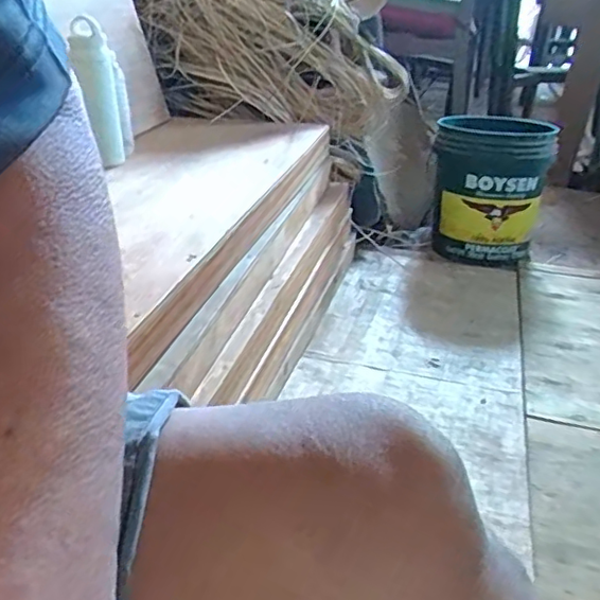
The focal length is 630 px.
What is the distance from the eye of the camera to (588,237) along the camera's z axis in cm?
182.5

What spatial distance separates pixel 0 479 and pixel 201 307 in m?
0.66

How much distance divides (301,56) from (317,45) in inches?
1.77

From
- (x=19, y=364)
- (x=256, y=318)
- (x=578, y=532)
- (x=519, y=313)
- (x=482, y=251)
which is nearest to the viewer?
(x=19, y=364)

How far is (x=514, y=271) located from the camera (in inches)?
61.72

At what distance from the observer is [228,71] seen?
1432 mm

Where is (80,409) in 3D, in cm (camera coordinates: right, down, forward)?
(-5.6, 2.8, 16.0)

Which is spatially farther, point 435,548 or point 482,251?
point 482,251

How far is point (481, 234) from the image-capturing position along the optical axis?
1.64 m

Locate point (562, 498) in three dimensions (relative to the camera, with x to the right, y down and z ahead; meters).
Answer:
(0.362, 0.274, 0.874)

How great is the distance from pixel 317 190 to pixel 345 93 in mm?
275

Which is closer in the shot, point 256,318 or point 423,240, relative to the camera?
point 256,318

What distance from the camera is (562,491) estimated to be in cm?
88.8

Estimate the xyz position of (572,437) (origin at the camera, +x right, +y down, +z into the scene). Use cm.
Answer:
(43.3, 21.8, 100.5)

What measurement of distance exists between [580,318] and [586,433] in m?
0.43

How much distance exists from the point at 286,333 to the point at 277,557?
783 mm

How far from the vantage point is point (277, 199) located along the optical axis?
111.8cm

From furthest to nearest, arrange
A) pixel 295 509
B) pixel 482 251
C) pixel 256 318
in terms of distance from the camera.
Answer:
pixel 482 251 → pixel 256 318 → pixel 295 509

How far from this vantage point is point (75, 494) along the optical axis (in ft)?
0.50

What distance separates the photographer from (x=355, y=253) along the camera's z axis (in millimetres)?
1589

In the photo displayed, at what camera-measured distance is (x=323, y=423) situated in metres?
0.26

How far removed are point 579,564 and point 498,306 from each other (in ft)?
2.20
